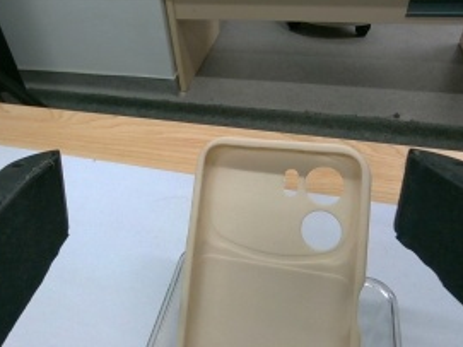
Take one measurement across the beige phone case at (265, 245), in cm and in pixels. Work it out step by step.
True size ≈ 8.1 cm
Edges: (188, 240), (367, 252)
Size in the image = sqrt((367 - 188)^2 + (252 - 240)^2) = 179 px
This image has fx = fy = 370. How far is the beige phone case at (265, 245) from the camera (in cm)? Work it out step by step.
Distance from the camera = focal length * true size / size in the image = 370 * 8.1 / 179 = 16.7 cm
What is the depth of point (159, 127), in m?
0.426
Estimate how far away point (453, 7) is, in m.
1.088
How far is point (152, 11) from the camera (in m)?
1.368
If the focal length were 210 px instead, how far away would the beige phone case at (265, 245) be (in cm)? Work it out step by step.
Distance from the camera = focal length * true size / size in the image = 210 * 8.1 / 179 = 9.5 cm
